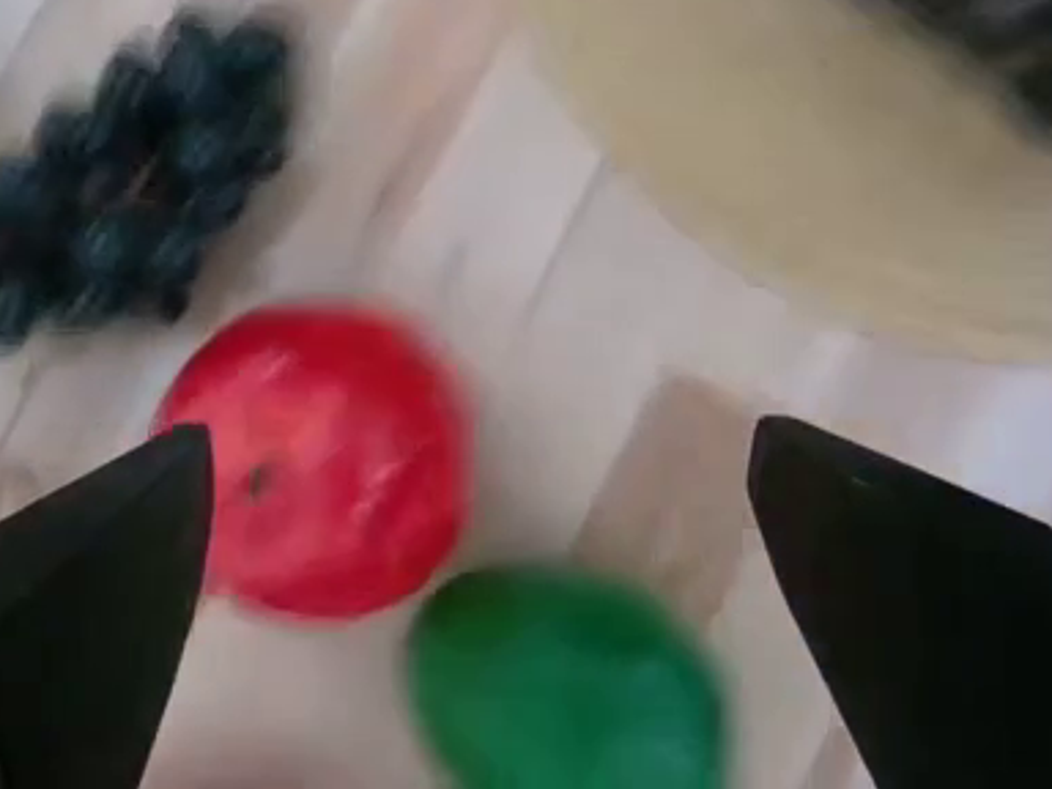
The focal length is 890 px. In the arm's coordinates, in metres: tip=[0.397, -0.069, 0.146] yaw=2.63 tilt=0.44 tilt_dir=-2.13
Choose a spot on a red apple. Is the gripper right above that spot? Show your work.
Red apple: pixel (319, 458)
Where the gripper would land: (435, 429)
Offset right in the image ≈ -0.026 m
Offset up in the image ≈ -0.005 m
Image right, in the arm's axes = (cos(yaw), sin(yaw)) = (cos(2.63), sin(2.63)) = (-0.872, 0.490)
Image up, in the arm's axes = (-sin(yaw), cos(yaw)) = (-0.490, -0.872)
Move = offset right × image right + offset up × image up = -0.026 × (-0.872, 0.490) + (-0.005) × (-0.490, -0.872) = (0.025, -0.008) m
New position = tip + move = (0.397, -0.069) + (0.025, -0.008) = (0.422, -0.077) m
Distance to move = √(0.025² + (-0.008)²) = 0.026 m
Lined up (within 0.02 m)? 0.026 ≥ 0.02, so no
